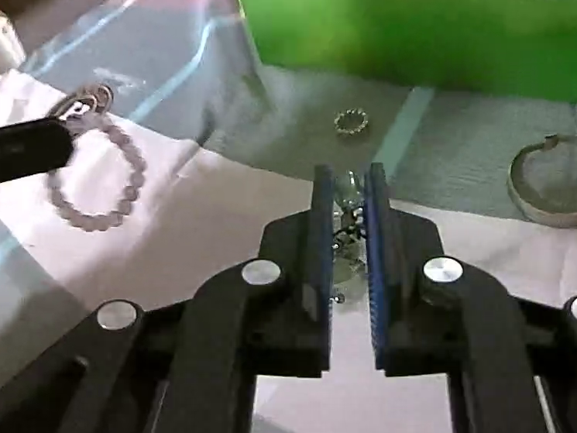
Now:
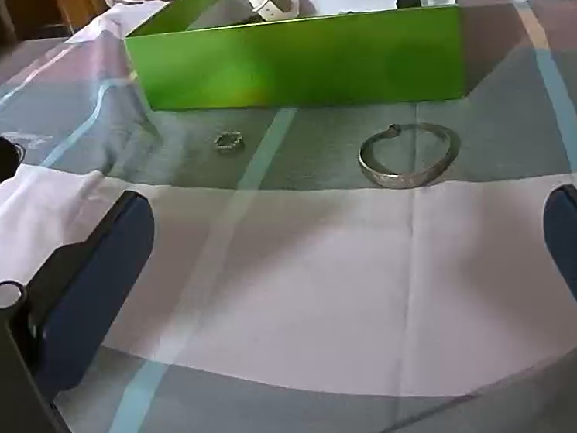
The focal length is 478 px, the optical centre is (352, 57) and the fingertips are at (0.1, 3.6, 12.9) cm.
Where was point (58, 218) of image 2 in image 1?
[142, 196]
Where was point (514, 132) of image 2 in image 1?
out of view
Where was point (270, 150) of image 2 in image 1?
[401, 143]
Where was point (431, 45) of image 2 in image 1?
out of view
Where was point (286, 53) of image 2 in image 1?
[429, 22]
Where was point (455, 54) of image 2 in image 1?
out of view
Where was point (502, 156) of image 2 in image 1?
out of view
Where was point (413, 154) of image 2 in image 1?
[570, 181]
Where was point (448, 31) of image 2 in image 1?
out of view
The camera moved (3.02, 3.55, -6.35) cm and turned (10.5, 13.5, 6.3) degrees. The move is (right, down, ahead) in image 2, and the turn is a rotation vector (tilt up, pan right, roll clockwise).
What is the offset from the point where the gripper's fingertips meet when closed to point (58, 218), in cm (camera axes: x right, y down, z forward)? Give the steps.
Match in image 1: (142, 196)
Lens distortion: too large to triangulate
Depth by eye ≈ 27.8 cm
Right of the camera ≈ -20.9 cm
Down from the camera ≈ 11.4 cm
Offset = (right, down, depth) − fingertips = (-20.9, 11.4, 27.8) − (0.1, 3.6, 12.9) = (-21.0, 7.8, 14.9) cm
Would the fingertips close on that exact spot? no
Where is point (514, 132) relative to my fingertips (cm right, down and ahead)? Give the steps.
Match in image 1: out of view, so can't triangulate
Depth by eye ≈ 29.9 cm
Right of the camera ≈ 10.6 cm
Down from the camera ≈ 4.9 cm
Offset = (right, down, depth) − fingertips = (10.6, 4.9, 29.9) − (0.1, 3.6, 12.9) = (10.5, 1.3, 17.0) cm
Would the fingertips close on that exact spot? no
